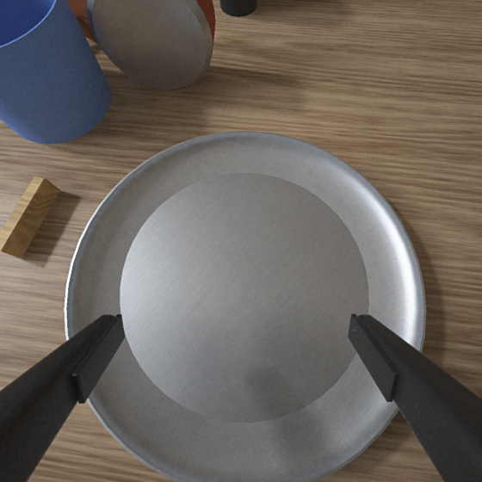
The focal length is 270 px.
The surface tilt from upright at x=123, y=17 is 0°.
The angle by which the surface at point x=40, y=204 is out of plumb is 0°.
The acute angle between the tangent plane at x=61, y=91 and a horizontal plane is 88°.
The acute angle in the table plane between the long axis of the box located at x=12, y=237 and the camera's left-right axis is 74°.
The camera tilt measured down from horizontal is 71°.
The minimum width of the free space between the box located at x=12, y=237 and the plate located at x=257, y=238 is 4.4 cm.
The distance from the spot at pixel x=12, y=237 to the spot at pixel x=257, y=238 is 16.0 cm.
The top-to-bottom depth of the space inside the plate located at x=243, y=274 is 1.5 cm.
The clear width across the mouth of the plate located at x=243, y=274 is 21.1 cm.
